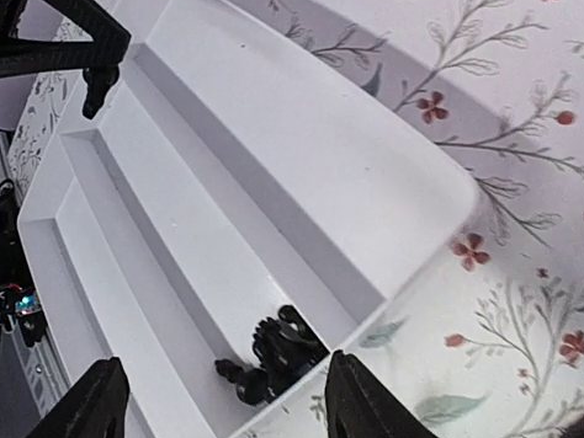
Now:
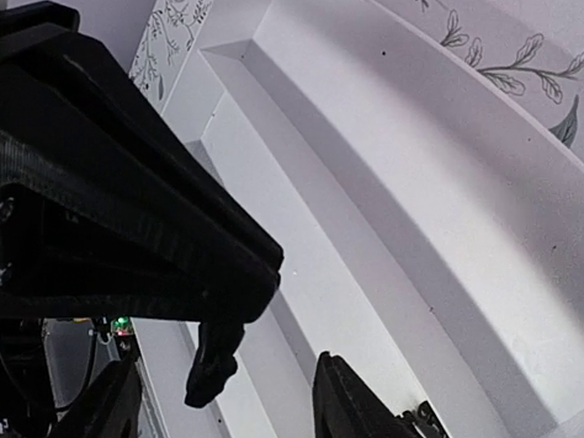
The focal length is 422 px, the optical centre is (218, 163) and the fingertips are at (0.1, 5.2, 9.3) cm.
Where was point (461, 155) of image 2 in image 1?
[297, 113]
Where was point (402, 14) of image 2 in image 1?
[259, 17]
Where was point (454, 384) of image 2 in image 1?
[307, 286]
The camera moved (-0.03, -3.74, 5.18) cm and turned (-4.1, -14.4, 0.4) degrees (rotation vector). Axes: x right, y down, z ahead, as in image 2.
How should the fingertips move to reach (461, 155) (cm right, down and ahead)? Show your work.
Same point in image 1: (297, 113)
Lens distortion: large, but it mostly cancels out here
Corrected for the turn = (297, 113) rotated by (4.1, 14.4, -0.4) degrees = (416, 75)
Shift in y = 75 - 155 = -80 px
Pixels from centre = 75 - 163 = -88 px
Depth = (focal length * move down - pixels from centre * move ahead) / shift = (422 * (-3.74) - (-88) * 5.18) / (-80) = (-1578.28 - (-455.84)) / (-80) = -1122.44 / (-80) = 14.0 cm
Right of the camera ≈ 9.1 cm
Down from the camera ≈ -0.3 cm
Offset = (right, down, depth) - fingertips = (9.1, -0.3, 14.0) - (0.1, 5.2, 9.3) = (9.0, -5.5, 4.7) cm
Would the fingertips close on that exact spot? no
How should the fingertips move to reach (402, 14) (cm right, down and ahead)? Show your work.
Same point in image 1: (259, 17)
Lens distortion: too large to triangulate
Depth ≈ 16.7 cm
Right of the camera ≈ 8.2 cm
Down from the camera ≈ -6.6 cm
Offset = (right, down, depth) - fingertips = (8.2, -6.6, 16.7) - (0.1, 5.2, 9.3) = (8.1, -11.8, 7.4) cm
Would the fingertips close on that exact spot? no
